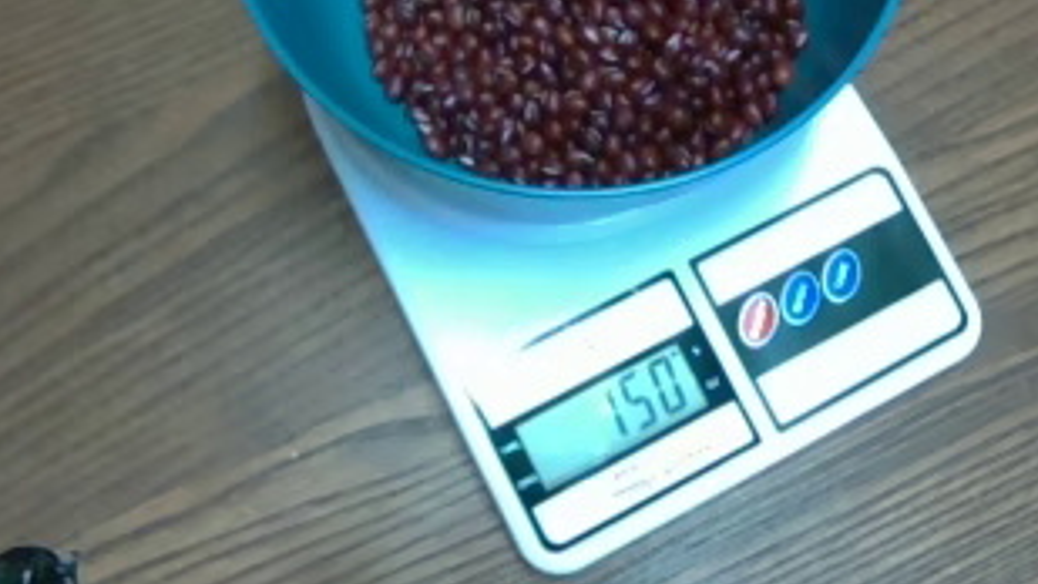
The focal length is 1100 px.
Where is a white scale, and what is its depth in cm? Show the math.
Pixel: (660, 340)
Edges: (424, 347), (871, 124)
Size in pixels = √((871 - 424)² + (347 - 124)²) = 500 px
Physical size ≈ 15.1 cm
Depth = focal length · physical size / size in pixels = 1100 · 15.1 / 500 = 33.2 cm
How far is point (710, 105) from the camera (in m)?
0.296
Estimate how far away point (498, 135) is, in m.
0.298
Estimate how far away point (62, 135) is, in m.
0.350
